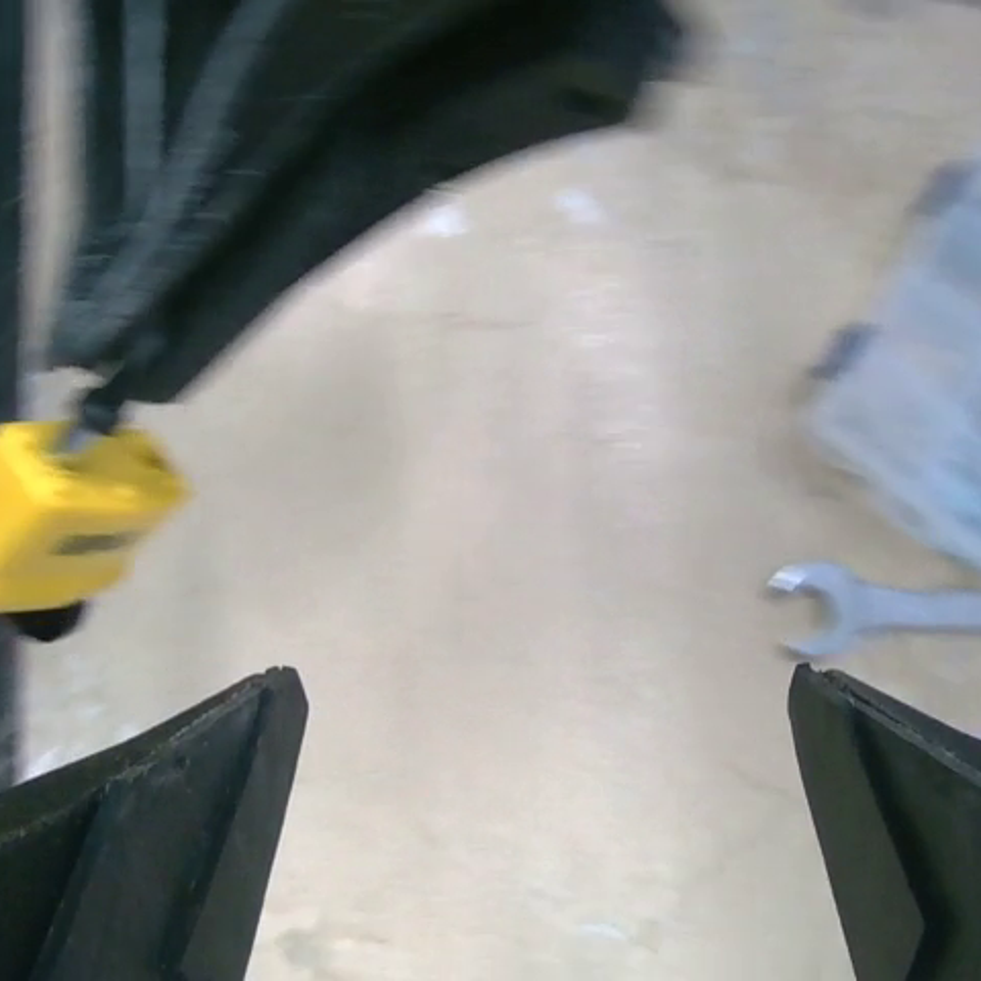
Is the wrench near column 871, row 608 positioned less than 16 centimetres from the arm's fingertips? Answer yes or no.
no
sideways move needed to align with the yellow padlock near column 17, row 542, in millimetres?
left 107
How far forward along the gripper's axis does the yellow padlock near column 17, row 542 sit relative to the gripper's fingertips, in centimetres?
4.4
